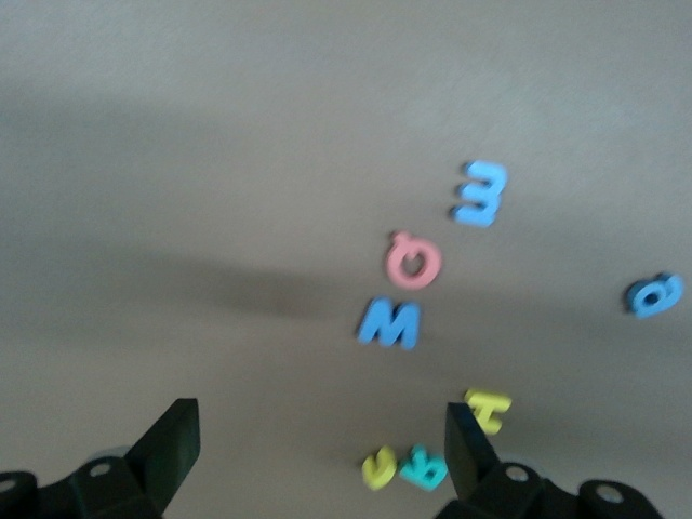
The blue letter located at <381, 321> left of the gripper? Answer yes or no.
No

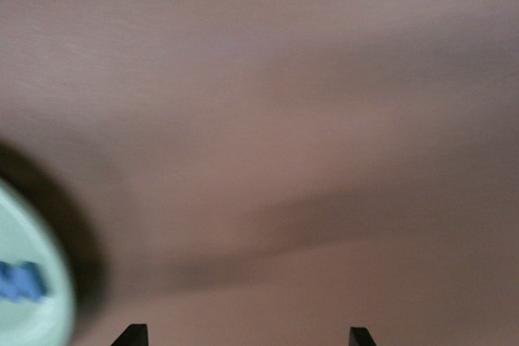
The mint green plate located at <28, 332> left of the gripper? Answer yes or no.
Yes

